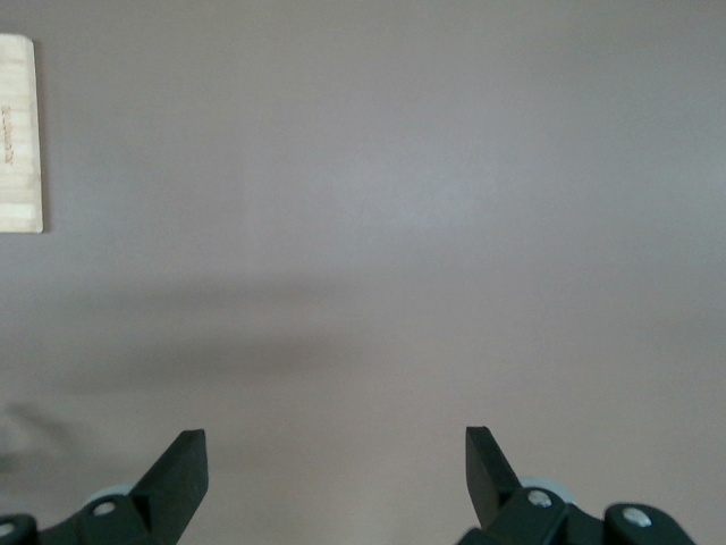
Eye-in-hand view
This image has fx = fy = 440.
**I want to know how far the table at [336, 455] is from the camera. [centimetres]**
approximately 62.2 centimetres

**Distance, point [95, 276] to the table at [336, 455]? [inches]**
approximately 16.1 inches

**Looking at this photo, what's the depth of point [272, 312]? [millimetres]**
approximately 597 millimetres

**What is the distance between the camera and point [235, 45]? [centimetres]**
approximately 56.2 centimetres

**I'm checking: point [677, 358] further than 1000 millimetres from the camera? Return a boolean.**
false

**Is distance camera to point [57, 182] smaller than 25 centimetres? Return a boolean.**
false

